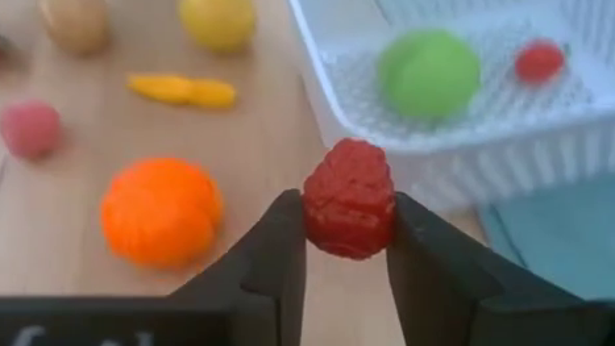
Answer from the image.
The range from the camera to the red raspberry seen at (349, 200) is 3.6 in.
The camera depth at the green ball seen at (429, 73) is 8.3 in.
Of the two, the point at (435, 167) and the point at (411, 100), the one nearest the camera is the point at (435, 167).
The depth of the point at (469, 270) is 2.7 in.
From the viewpoint of this photo, the point at (511, 276) is 2.7 in away.
Seen from the camera, the point at (428, 123) lies at a depth of 9.5 in.
